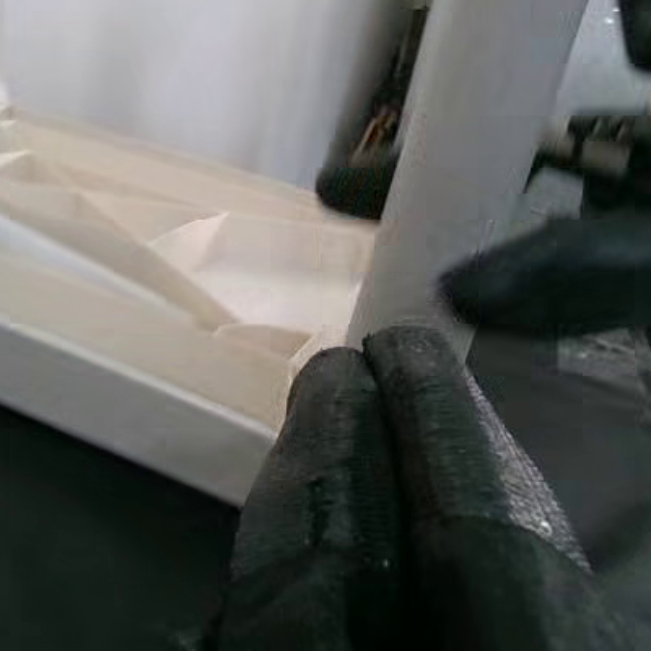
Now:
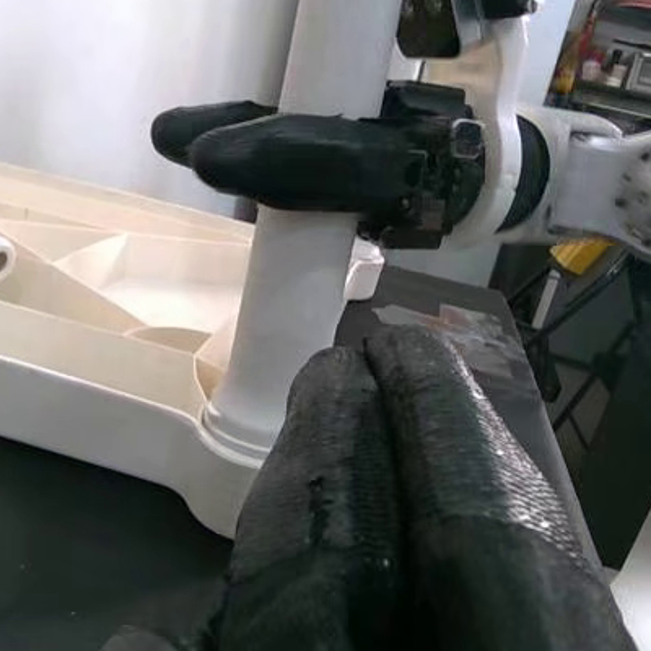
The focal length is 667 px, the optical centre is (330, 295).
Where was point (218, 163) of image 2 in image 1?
moved
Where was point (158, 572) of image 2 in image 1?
hidden
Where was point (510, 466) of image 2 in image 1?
on the gripper
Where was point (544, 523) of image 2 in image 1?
on the gripper
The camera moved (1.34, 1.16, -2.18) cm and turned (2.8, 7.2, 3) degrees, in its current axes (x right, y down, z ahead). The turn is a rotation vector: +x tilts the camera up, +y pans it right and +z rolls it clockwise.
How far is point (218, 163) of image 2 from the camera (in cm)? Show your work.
Match in image 1: it moved, so can't triangulate
Depth ≈ 19.5 cm
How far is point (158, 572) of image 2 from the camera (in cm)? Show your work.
Match in image 1: hidden, so can't triangulate
Depth ≈ 22.5 cm
